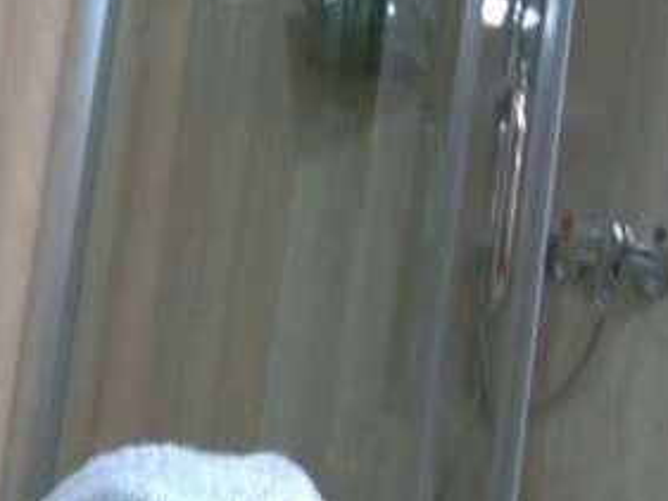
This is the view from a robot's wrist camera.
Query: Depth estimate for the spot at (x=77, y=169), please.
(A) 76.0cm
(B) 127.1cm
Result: A
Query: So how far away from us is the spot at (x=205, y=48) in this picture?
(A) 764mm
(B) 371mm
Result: A
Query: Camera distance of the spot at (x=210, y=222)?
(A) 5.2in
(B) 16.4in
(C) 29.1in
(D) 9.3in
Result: C
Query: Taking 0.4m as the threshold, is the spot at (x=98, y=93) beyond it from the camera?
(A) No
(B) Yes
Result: B
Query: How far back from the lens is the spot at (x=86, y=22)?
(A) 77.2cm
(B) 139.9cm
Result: A
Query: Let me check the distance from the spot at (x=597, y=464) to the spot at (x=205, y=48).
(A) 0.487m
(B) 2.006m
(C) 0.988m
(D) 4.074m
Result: C
